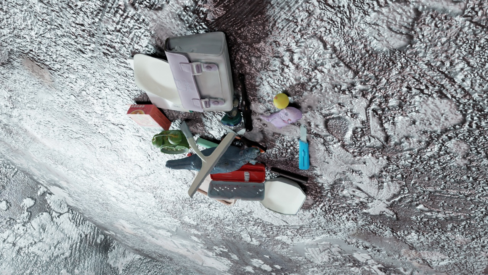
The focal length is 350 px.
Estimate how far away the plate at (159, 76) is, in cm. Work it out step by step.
Edges: (134, 55), (181, 104)
Real span across the view: about 19.2 cm
Span in pixels = sqrt((181 - 134)^2 + (104 - 55)^2) = 68 px
Depth = focal length * real span / span in pixels = 350 * 19.2 / 68 = 98.8 cm
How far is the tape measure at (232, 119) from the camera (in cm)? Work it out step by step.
Edges: (220, 121), (242, 117)
Real span across the view: about 6.4 cm
Span in pixels = sqrt((242 - 220)^2 + (121 - 117)^2) = 22 px
Depth = focal length * real span / span in pixels = 350 * 6.4 / 22 = 101.8 cm
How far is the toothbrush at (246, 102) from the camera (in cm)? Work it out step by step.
Edges: (239, 72), (249, 131)
Real span across the view: about 16.6 cm
Span in pixels = sqrt((249 - 239)^2 + (131 - 72)^2) = 60 px
Depth = focal length * real span / span in pixels = 350 * 16.6 / 60 = 96.8 cm
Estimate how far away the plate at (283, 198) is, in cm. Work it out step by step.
Edges: (264, 184), (306, 198)
Real span across the view: about 16.6 cm
Span in pixels = sqrt((306 - 264)^2 + (198 - 184)^2) = 44 px
Depth = focal length * real span / span in pixels = 350 * 16.6 / 44 = 132.0 cm
